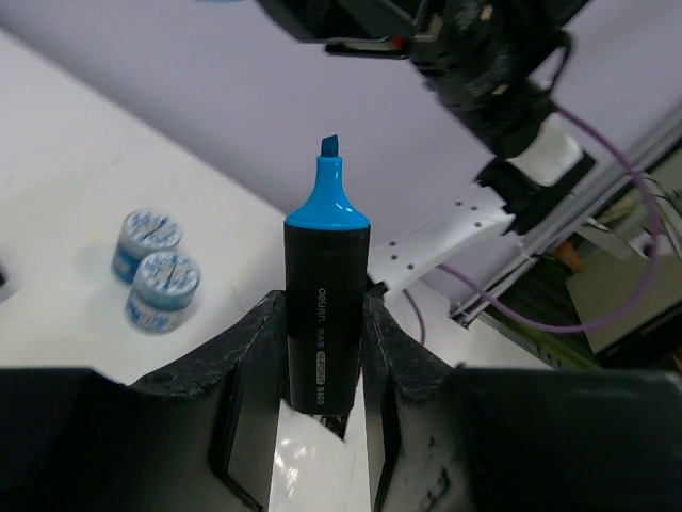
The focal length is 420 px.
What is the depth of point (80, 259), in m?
0.481
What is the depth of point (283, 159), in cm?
74.8
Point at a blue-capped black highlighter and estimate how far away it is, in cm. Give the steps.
Pixel: (325, 232)
Endpoints: (286, 275), (366, 275)
Apparent size = 366 - 286 = 80 px
True size ≈ 2.6 cm
Distance from the camera = focal length × true size / apparent size = 420 × 2.6 / 80 = 13.7 cm
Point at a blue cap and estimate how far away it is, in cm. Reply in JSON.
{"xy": [327, 210], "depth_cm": 12.7}
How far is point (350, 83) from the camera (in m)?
0.658
